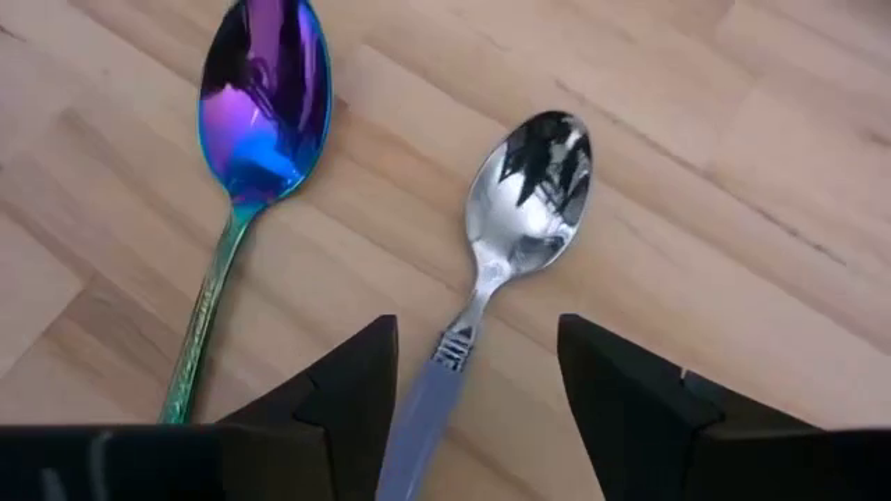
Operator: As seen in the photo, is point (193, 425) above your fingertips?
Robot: no
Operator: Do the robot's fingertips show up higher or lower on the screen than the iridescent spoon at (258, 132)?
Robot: lower
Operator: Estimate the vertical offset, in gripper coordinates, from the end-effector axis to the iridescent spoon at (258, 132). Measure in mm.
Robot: up: 42
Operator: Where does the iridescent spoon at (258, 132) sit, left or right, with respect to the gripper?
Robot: left
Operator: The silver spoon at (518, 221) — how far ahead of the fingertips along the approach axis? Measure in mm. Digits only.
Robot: 30
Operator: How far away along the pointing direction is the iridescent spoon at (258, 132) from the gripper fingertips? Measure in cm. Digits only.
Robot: 4.0
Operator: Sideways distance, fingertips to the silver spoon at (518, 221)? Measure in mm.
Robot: right: 11
